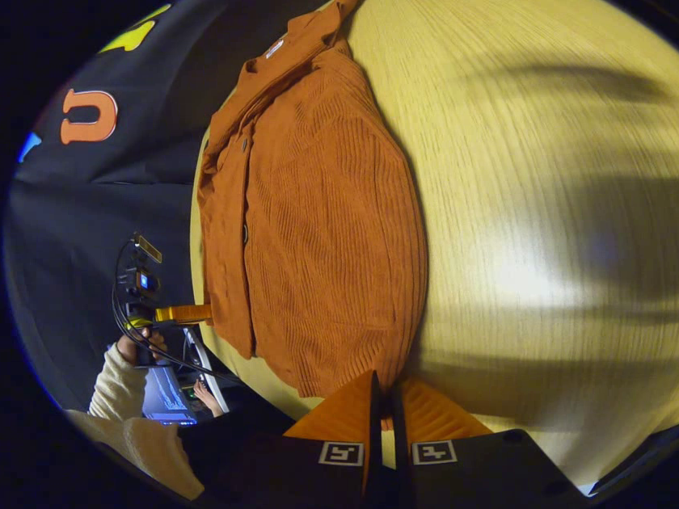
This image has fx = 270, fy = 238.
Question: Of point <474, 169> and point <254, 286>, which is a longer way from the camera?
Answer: point <254, 286>

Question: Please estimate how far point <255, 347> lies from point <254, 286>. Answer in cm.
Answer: 9.4

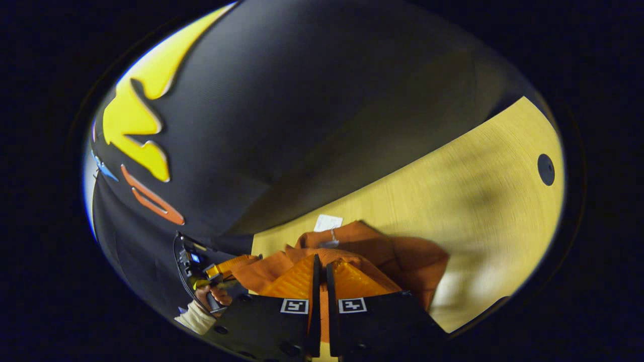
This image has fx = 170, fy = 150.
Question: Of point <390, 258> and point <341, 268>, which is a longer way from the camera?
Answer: point <390, 258>

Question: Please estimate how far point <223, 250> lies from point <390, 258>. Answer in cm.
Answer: 91.5

